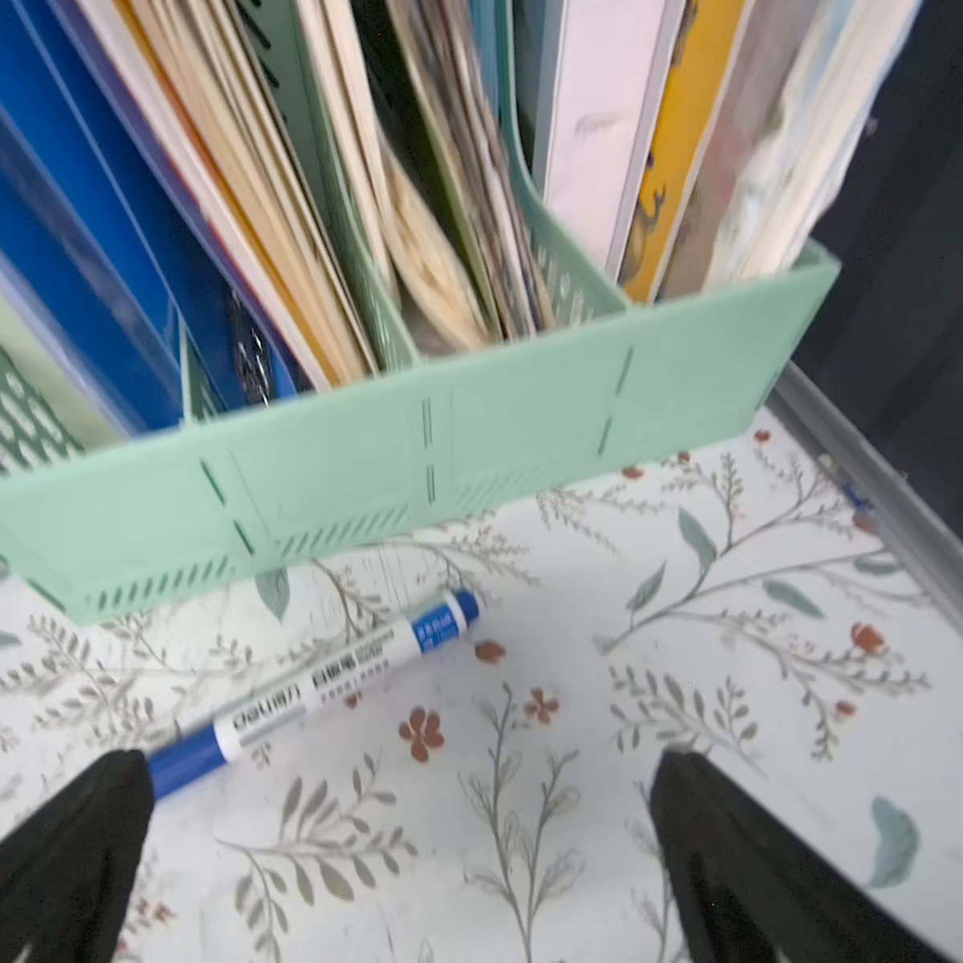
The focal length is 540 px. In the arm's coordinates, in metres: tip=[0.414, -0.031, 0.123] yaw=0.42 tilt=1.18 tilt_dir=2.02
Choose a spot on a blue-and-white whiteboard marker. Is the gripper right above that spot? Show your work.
Blue-and-white whiteboard marker: pixel (422, 630)
Going straight down, the gripper lands at: (434, 874)
Error right in the picture ≈ -0.002 m
Error up in the picture ≈ 0.073 m
Picture right, in the arm's axes = (cos(yaw), sin(yaw)) = (cos(0.42), sin(0.42)) = (0.913, 0.408)
Picture up, in the arm's axes = (-sin(yaw), cos(yaw)) = (-0.408, 0.913)
Move = error right · picture right + error up · picture up = -0.002 · (0.913, 0.408) + 0.073 · (-0.408, 0.913) = (-0.032, 0.066) m
New position = tip + move = (0.414, -0.031) + (-0.032, 0.066) = (0.382, 0.035) m
Length of the move = √((-0.032)² + 0.066²) = 0.073 m
Lined up (within 0.02 m)? 0.073 ≥ 0.02, so no
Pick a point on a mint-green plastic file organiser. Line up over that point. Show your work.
Mint-green plastic file organiser: pixel (127, 526)
Going straight down, the gripper lands at: (434, 874)
Error right in the picture ≈ -0.111 m
Error up in the picture ≈ 0.095 m
Picture right, in the arm's axes = (cos(yaw), sin(yaw)) = (cos(0.42), sin(0.42)) = (0.913, 0.408)
Picture up, in the arm's axes = (-sin(yaw), cos(yaw)) = (-0.408, 0.913)
Move = error right · picture right + error up · picture up = -0.111 · (0.913, 0.408) + 0.095 · (-0.408, 0.913) = (-0.140, 0.041) m
New position = tip + move = (0.414, -0.031) + (-0.140, 0.041) = (0.274, 0.010) m
Length of the move = √((-0.140)² + 0.041²) = 0.146 m
Lined up to begin with (within 0.02 m)? 0.146 ≥ 0.02, so no
